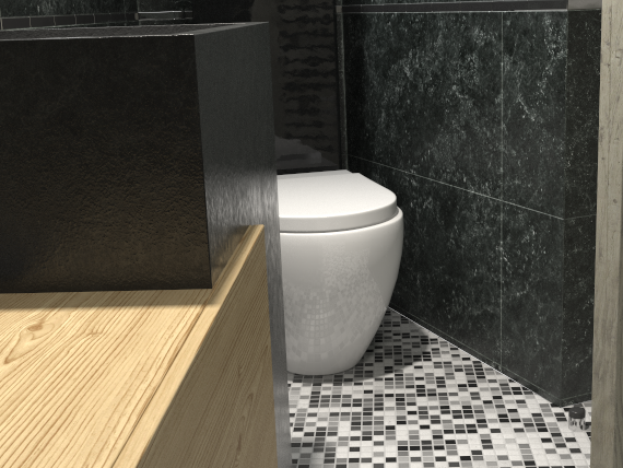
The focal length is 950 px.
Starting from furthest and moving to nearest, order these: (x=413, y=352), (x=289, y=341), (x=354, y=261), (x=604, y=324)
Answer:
(x=413, y=352) > (x=289, y=341) > (x=354, y=261) > (x=604, y=324)

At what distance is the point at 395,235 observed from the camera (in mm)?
2658

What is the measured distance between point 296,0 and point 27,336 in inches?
92.2

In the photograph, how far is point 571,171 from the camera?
2.41 m

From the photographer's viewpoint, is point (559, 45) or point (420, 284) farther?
point (420, 284)

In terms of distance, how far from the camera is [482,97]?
107 inches

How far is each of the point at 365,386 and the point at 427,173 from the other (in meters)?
0.74

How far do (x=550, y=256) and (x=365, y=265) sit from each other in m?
0.50

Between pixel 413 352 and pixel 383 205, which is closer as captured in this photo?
pixel 383 205

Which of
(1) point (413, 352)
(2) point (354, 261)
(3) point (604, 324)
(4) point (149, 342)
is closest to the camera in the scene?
(4) point (149, 342)

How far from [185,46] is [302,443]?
148 centimetres

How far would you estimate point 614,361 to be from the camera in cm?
179

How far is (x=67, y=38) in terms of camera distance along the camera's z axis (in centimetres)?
118

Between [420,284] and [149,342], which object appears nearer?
[149,342]

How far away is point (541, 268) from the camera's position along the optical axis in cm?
256

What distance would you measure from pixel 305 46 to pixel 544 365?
138 cm

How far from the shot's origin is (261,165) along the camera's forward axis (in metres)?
1.77

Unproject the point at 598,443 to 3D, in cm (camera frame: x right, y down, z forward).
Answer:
(56, 41, 185)

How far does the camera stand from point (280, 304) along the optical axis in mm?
2015

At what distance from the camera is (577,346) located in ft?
8.33

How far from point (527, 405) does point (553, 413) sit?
9 centimetres

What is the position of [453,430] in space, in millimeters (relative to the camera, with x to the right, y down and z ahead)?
(368, 509, 2462)

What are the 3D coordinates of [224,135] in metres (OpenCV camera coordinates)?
(-0.12, -0.14, 1.37)
